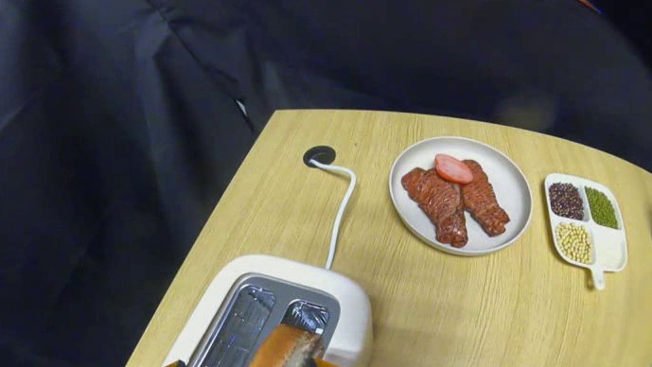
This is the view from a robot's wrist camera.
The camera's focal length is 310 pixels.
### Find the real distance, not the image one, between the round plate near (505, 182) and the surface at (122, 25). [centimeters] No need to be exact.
90 cm

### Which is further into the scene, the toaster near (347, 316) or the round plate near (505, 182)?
The round plate is farther.

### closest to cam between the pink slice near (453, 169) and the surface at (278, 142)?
That's the pink slice near (453, 169).

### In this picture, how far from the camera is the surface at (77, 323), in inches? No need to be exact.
Around 20 in.

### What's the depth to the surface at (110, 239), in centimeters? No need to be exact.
The depth is 65 cm.

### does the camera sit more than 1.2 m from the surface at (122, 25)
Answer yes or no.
no

